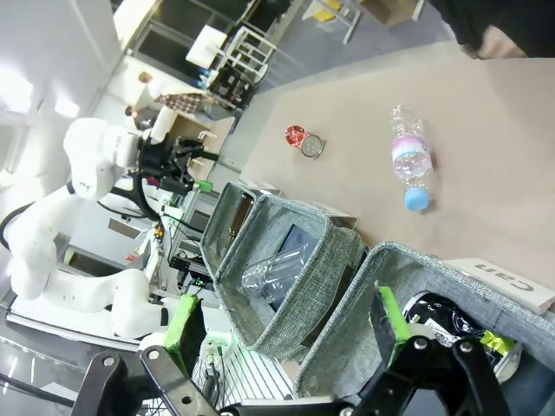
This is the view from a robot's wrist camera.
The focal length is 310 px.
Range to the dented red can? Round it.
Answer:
69 cm.
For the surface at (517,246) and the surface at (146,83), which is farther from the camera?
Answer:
The surface at (146,83).
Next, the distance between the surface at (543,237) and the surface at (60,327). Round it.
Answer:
433 cm.
